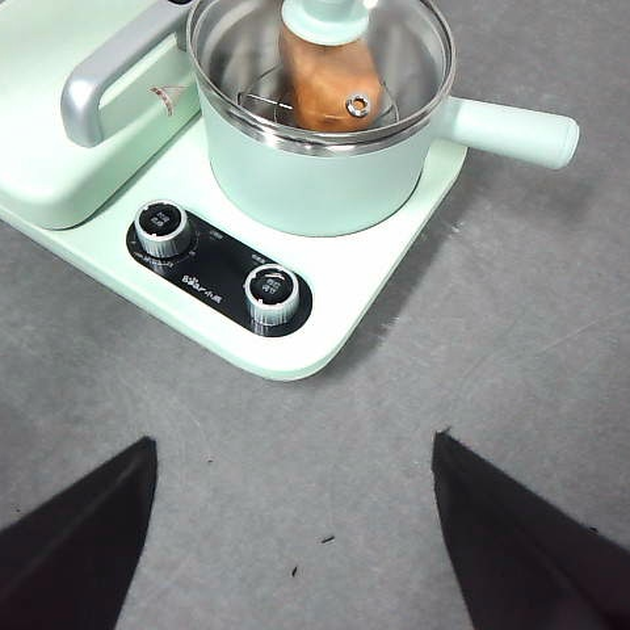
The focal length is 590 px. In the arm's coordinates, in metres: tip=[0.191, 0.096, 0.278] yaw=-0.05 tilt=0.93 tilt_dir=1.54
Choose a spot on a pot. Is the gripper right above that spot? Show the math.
Pot: at (307, 183)
Spot straight below the gripper: (299, 602)
Error right in the image ≈ 0.004 m
Error up in the image ≈ 0.208 m
Image right, in the arm's axes = (cos(yaw), sin(yaw)) = (cos(-0.05), sin(-0.05)) = (0.999, -0.050)
Image up, in the arm's axes = (-sin(yaw), cos(yaw)) = (0.050, 0.999)
Move = error right · image right + error up · image up = 0.004 · (0.999, -0.050) + 0.208 · (0.050, 0.999) = (0.014, 0.208) m
Target = tip + move = (0.191, 0.096) + (0.014, 0.208) = (0.205, 0.304) m
Length of the move = √(0.014² + 0.208²) = 0.208 m
Lined up (within 0.02 m)? 0.208 ≥ 0.02, so no
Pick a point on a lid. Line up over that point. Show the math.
Lid: at (316, 78)
Spot straight below the gripper: (299, 602)
Error right in the image ≈ 0.010 m
Error up in the image ≈ 0.265 m
Image right, in the arm's axes = (cos(yaw), sin(yaw)) = (cos(-0.05), sin(-0.05)) = (0.999, -0.050)
Image up, in the arm's axes = (-sin(yaw), cos(yaw)) = (0.050, 0.999)
Move = error right · image right + error up · image up = 0.010 · (0.999, -0.050) + 0.265 · (0.050, 0.999) = (0.023, 0.264) m
Target = tip + move = (0.191, 0.096) + (0.023, 0.264) = (0.214, 0.360) m
Length of the move = √(0.023² + 0.264²) = 0.265 m
Lined up to begin with (within 0.02 m)? 0.265 ≥ 0.02, so no
